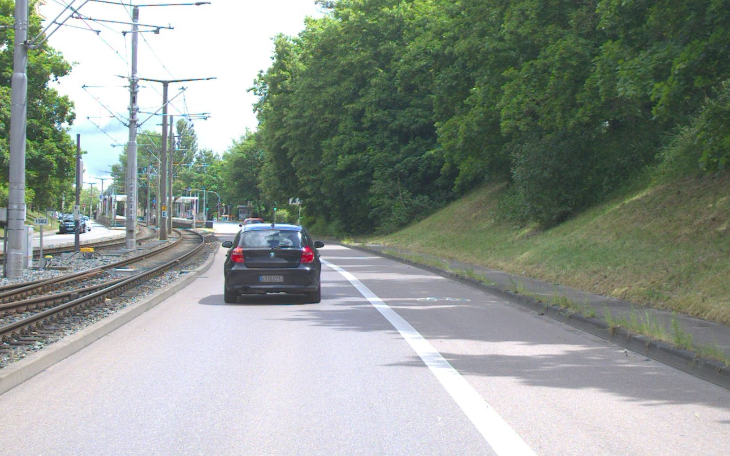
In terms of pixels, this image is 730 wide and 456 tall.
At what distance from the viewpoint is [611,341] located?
19414 mm

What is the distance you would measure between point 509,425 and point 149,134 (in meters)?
57.0

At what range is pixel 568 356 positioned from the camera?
56.5 feet

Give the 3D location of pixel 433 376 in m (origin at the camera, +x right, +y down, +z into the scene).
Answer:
(0.67, 1.43, 14.88)

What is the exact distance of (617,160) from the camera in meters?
49.6

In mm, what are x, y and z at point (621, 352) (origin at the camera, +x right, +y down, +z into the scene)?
(2980, 1438, 17904)

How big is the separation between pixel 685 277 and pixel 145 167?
44442 millimetres

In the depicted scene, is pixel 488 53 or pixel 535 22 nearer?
pixel 535 22

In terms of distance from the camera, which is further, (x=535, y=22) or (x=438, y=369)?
(x=535, y=22)

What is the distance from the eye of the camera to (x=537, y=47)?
52.1 metres

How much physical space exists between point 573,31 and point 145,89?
1055 inches

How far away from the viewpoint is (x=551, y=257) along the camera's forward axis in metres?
37.8

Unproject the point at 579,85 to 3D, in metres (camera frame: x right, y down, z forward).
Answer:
(6.44, -4.24, 46.29)

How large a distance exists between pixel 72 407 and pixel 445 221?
216 feet

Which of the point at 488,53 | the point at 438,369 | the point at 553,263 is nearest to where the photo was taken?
the point at 438,369

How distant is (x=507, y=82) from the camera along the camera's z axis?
5338 centimetres

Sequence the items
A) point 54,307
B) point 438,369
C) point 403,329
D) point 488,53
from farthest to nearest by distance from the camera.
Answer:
point 488,53
point 54,307
point 403,329
point 438,369

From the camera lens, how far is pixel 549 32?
46100 millimetres

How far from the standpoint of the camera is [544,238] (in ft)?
151

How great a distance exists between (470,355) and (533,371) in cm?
172

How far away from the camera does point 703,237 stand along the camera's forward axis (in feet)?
99.4

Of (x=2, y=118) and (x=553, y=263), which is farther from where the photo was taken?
(x=2, y=118)

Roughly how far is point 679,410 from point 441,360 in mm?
4472
